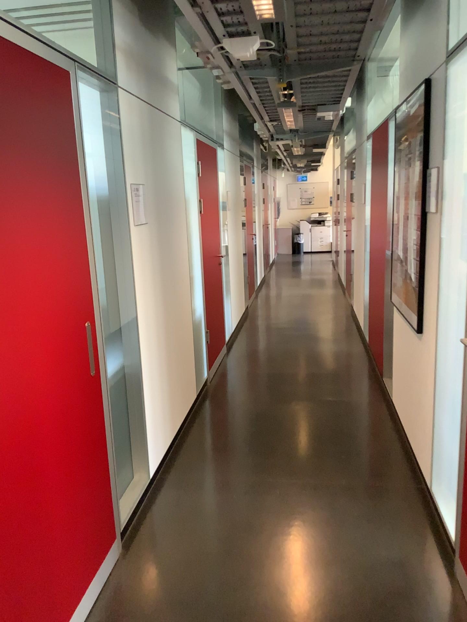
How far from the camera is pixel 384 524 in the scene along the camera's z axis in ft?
8.27

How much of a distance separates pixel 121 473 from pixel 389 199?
2528 mm

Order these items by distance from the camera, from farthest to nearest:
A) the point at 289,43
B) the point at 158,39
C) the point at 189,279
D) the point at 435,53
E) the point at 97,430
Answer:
1. the point at 189,279
2. the point at 158,39
3. the point at 289,43
4. the point at 435,53
5. the point at 97,430

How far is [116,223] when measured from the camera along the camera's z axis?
8.23 feet

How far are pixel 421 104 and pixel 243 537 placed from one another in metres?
2.29

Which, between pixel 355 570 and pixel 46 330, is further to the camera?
pixel 355 570

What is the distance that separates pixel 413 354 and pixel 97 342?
1.74 metres

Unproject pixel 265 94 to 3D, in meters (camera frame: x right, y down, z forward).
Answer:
(0.25, -1.59, 3.91)

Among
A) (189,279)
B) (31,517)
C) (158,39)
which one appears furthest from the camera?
(189,279)

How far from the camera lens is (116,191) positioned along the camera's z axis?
2523 millimetres

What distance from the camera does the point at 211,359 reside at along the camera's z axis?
4941 millimetres

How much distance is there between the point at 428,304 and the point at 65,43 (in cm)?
235

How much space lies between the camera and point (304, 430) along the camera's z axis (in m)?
3.58

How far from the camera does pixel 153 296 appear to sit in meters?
3.08

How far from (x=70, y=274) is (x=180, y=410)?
1.95 m

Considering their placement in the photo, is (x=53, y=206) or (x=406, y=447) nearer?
(x=53, y=206)

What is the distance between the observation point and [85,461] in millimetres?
2094

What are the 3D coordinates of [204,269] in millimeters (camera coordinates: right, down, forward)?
(-253, -310, 4641)

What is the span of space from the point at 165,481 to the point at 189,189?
89.1 inches

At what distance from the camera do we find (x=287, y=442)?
3416 mm

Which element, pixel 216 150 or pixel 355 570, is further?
pixel 216 150

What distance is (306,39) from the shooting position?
2.52 m

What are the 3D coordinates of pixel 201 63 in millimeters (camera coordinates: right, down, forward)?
(-166, -1310, 2807)
